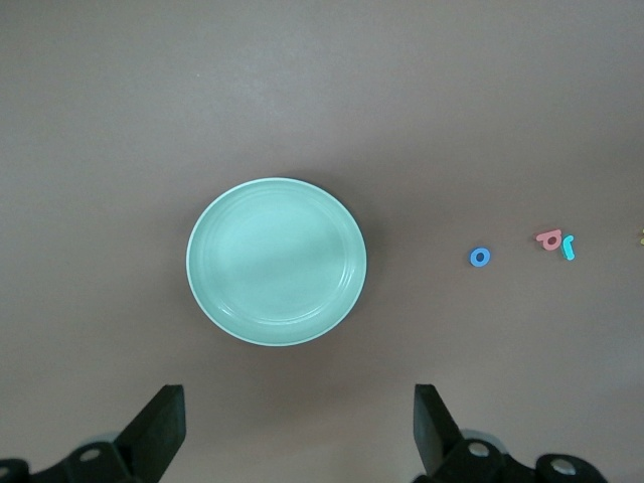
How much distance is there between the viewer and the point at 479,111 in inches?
16.84

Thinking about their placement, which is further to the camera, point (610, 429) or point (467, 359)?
point (610, 429)

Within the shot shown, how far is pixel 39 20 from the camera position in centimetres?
36.4

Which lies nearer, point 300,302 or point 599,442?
point 300,302

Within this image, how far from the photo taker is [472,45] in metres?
0.41

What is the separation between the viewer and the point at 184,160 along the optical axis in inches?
16.24

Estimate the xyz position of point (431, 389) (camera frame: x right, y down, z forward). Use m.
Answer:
(0.039, 0.052, 0.141)

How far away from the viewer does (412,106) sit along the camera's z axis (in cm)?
41.9

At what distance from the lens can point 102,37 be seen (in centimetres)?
37.2

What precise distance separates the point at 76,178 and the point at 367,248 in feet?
1.06

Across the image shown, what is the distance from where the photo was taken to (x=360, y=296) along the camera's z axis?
18.83 inches

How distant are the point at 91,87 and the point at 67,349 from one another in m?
0.30

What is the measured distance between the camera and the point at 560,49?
16.42 inches

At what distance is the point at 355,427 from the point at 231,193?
1.174 feet

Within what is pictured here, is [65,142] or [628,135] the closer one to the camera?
[65,142]

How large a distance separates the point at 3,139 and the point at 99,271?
0.523 ft

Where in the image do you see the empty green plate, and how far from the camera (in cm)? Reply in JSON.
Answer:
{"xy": [278, 262], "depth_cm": 45.1}

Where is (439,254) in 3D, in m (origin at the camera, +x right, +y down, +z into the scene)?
(0.138, 0.010, 0.473)
